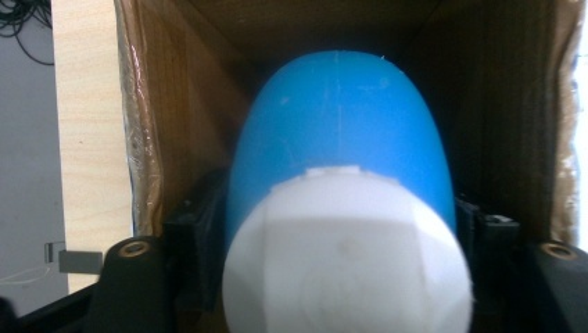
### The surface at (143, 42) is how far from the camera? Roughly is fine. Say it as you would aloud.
Eight centimetres

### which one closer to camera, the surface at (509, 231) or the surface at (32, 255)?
The surface at (509, 231)

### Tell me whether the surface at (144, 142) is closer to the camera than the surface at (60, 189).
Yes

